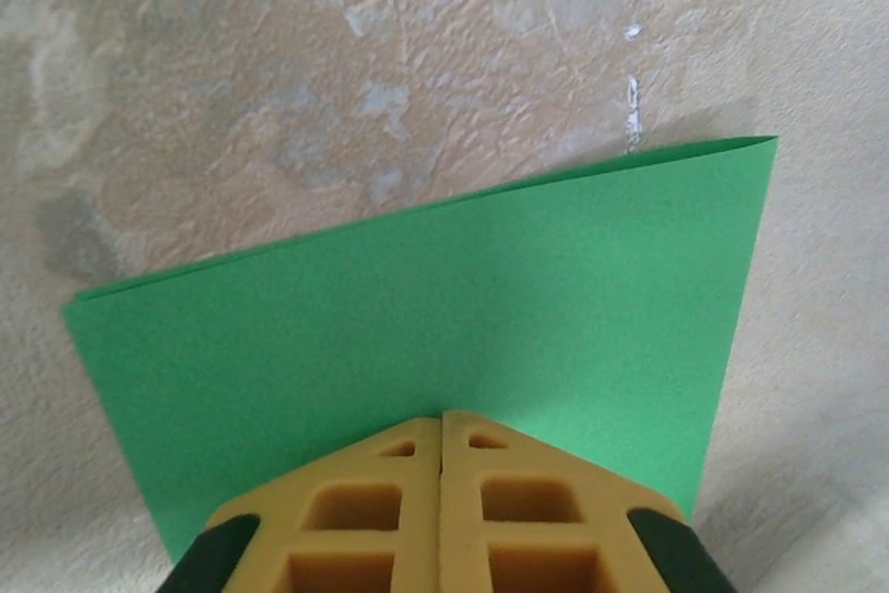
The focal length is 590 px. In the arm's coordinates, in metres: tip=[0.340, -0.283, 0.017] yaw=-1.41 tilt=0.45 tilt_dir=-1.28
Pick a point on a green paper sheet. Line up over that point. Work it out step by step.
Green paper sheet: at (563, 304)
Where the gripper would land: (438, 440)
Gap right in the image ≈ 0.020 m
Gap up in the image ≈ 0.021 m
Image right, in the arm's axes = (cos(yaw), sin(yaw)) = (cos(-1.41), sin(-1.41)) = (0.160, -0.987)
Image up, in the arm's axes = (-sin(yaw), cos(yaw)) = (0.987, 0.160)
Move = gap right × image right + gap up × image up = 0.020 × (0.160, -0.987) + 0.021 × (0.987, 0.160) = (0.024, -0.016) m
Goal = tip + move = (0.340, -0.283) + (0.024, -0.016) = (0.364, -0.299) m
Length of the move = √(0.024² + (-0.016)²) = 0.029 m
Already lined up (within 0.02 m)? 0.029 ≥ 0.02, so no
